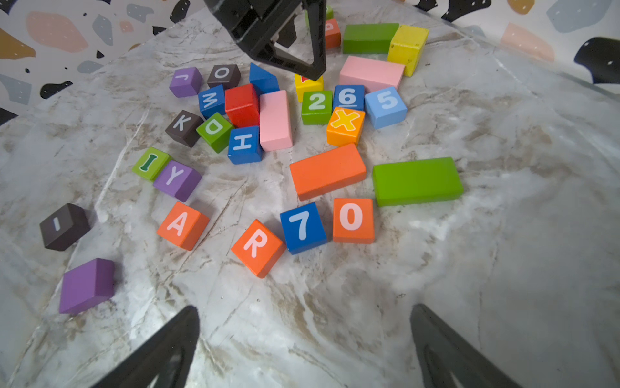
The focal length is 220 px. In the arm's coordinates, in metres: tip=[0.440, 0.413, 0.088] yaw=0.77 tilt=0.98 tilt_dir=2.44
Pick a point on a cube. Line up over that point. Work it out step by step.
Cube: pixel (183, 225)
Where the gripper would land: (320, 320)
Error right in the picture ~ -0.109 m
Error up in the picture ~ 0.063 m
Picture right, in the arm's axes = (cos(yaw), sin(yaw)) = (cos(0.77), sin(0.77)) = (0.718, 0.696)
Picture up, in the arm's axes = (-sin(yaw), cos(yaw)) = (-0.696, 0.718)
Move = error right * picture right + error up * picture up = -0.109 * (0.718, 0.696) + 0.063 * (-0.696, 0.718) = (-0.122, -0.031) m
Target = tip + move = (0.440, 0.413) + (-0.122, -0.031) = (0.318, 0.382) m
Length of the move = sqrt((-0.122)**2 + (-0.031)**2) = 0.126 m
Already lined up (within 0.02 m)? 0.126 >= 0.02, so no
